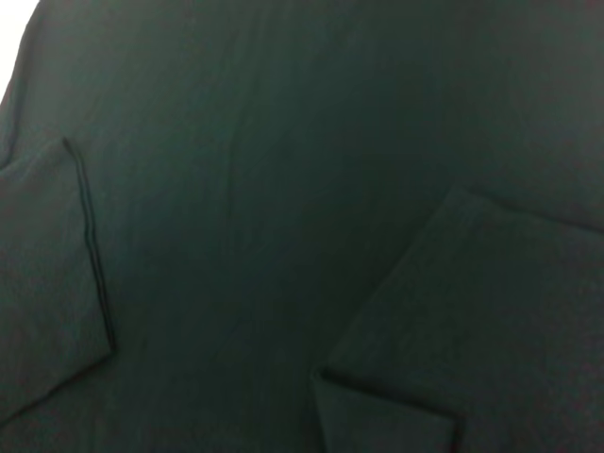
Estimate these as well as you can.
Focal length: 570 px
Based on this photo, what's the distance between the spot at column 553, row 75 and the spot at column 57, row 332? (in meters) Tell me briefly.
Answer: About 0.303 m.
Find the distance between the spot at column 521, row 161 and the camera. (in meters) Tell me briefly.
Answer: Around 0.265 m.
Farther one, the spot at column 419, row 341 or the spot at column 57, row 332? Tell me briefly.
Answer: The spot at column 57, row 332 is further away.
